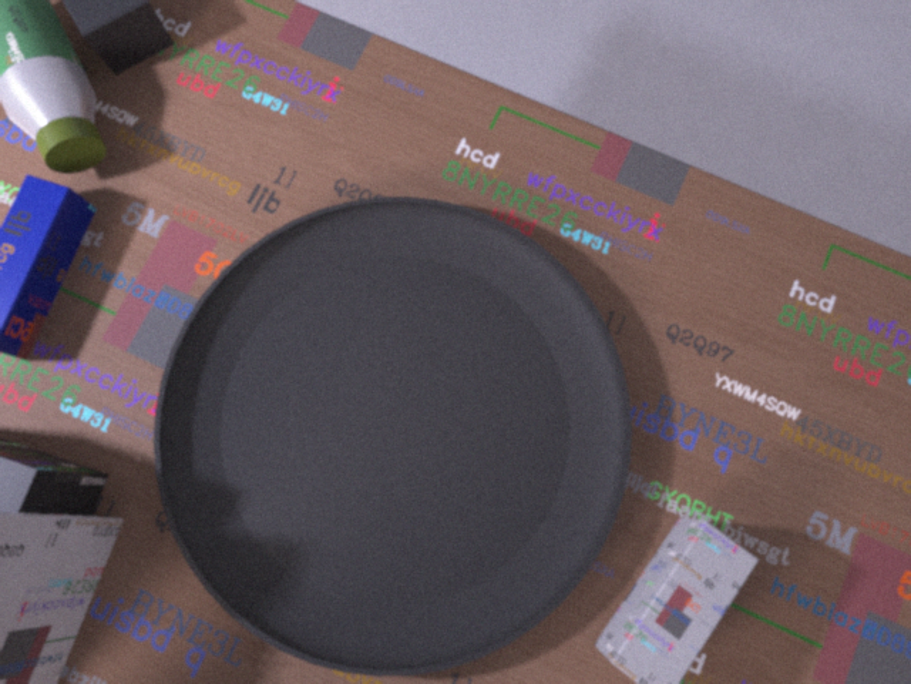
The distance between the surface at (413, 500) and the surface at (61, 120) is 10.3 inches.
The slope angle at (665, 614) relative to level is 0 deg.
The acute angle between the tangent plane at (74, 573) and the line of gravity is 11 deg.
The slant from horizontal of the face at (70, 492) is 90 deg.
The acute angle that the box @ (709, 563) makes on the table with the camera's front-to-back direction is 37 deg.
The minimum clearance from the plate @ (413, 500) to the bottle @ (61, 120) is 3.7 inches.
